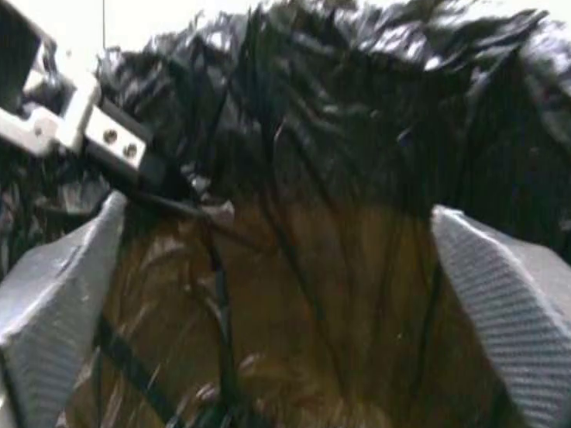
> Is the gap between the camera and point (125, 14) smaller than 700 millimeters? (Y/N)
N
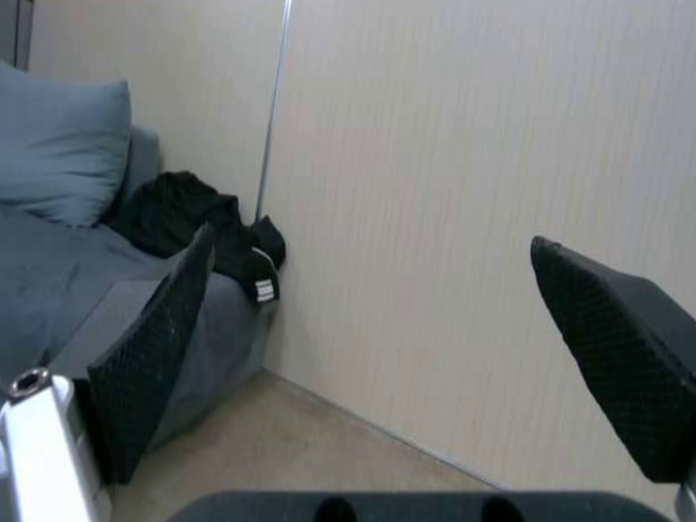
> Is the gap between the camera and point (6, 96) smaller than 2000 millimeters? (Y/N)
Y
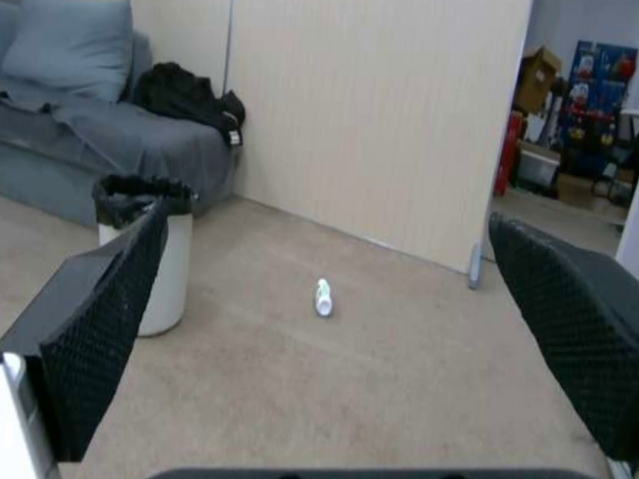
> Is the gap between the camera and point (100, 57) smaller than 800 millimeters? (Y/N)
N
